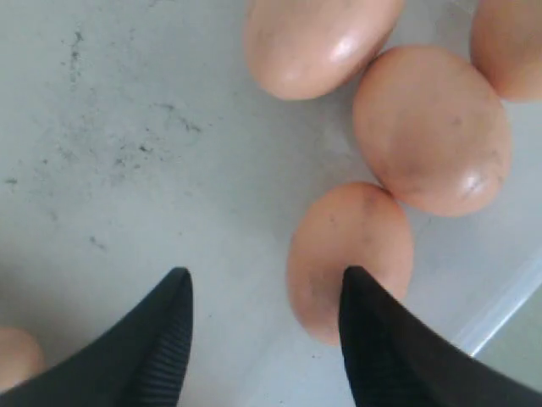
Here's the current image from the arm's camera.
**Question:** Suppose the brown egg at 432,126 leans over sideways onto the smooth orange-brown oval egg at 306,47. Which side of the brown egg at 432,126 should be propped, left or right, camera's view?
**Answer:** left

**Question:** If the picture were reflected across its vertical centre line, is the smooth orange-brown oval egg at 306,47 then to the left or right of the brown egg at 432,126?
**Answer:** right

